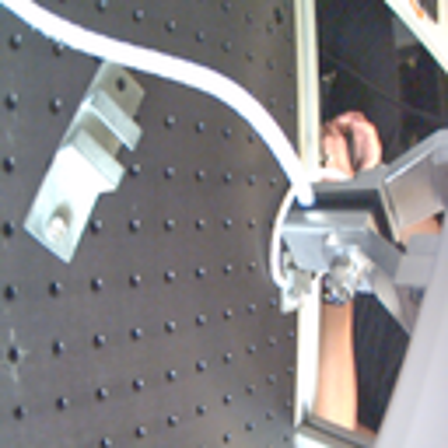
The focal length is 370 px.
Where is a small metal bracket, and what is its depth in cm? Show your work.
Pixel: (85, 166)
Opposite edges: (59, 148), (122, 179)
Size in the image = sqrt((122 - 59)^2 + (179 - 148)^2) = 70 px
Actual size: about 3.5 cm
Distance from the camera = focal length * actual size / size in the image = 370 * 3.5 / 70 = 18.5 cm
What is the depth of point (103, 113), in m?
0.175
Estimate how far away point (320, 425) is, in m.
0.350
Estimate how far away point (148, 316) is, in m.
0.224
